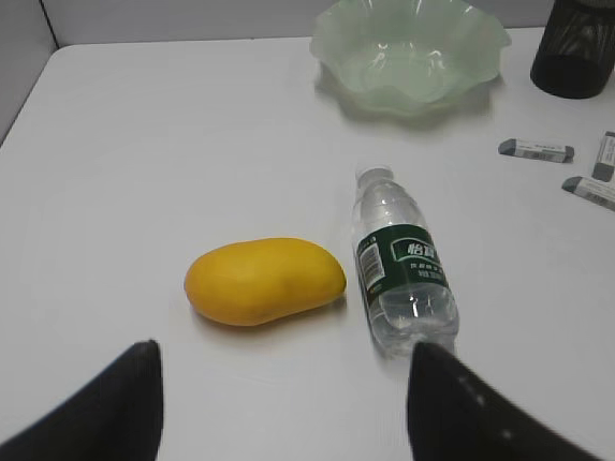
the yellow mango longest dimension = 11 centimetres
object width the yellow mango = 6 centimetres
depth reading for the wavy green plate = 65 centimetres
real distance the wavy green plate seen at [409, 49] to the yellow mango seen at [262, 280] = 42 centimetres
